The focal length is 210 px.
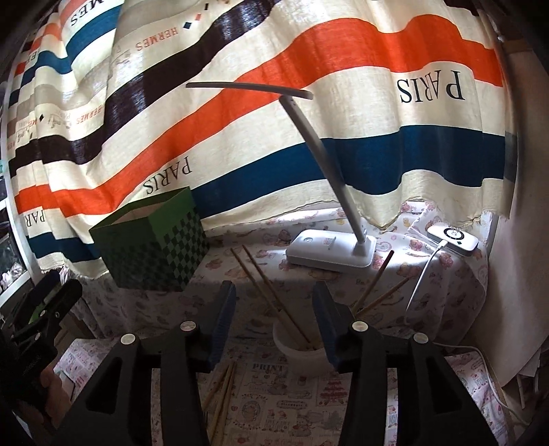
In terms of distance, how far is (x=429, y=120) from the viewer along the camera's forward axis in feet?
0.619

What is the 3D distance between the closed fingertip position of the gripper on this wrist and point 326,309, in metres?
0.041

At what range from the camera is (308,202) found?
352 mm

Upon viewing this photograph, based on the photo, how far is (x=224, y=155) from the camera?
0.343 metres

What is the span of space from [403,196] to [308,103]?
0.595 ft

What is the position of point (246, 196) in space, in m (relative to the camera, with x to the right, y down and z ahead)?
(-0.050, -0.062, 0.368)

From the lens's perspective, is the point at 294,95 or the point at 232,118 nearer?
the point at 294,95

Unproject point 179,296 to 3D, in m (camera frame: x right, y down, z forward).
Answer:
(-0.168, 0.115, 0.333)

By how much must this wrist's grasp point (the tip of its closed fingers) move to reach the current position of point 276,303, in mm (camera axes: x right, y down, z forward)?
(2, 74, 182)

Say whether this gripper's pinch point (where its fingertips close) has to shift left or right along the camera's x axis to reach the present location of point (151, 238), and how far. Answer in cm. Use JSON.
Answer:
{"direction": "left", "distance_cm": 17.0}

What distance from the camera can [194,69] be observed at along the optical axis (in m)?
0.274

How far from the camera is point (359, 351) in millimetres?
67

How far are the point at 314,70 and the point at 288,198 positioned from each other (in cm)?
21.5

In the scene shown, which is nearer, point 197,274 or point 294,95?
point 294,95

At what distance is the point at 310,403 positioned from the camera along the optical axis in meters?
0.228

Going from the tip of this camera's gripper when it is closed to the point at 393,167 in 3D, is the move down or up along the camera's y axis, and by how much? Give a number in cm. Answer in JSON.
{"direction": "up", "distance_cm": 10.8}

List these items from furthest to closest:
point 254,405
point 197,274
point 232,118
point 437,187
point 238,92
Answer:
1. point 197,274
2. point 232,118
3. point 238,92
4. point 254,405
5. point 437,187

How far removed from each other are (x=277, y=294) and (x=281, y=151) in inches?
8.58

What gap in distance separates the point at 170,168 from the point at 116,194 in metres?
0.124

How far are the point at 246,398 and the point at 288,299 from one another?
0.585ft

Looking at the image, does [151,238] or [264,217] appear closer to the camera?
[151,238]

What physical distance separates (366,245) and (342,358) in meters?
0.235

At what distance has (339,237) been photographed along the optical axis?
1.053ft

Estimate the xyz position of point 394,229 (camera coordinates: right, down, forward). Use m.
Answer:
(0.216, -0.004, 0.337)

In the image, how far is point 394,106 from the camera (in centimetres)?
17.9

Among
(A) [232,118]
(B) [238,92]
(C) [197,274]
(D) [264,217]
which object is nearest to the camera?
(B) [238,92]

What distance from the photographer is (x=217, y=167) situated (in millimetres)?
358
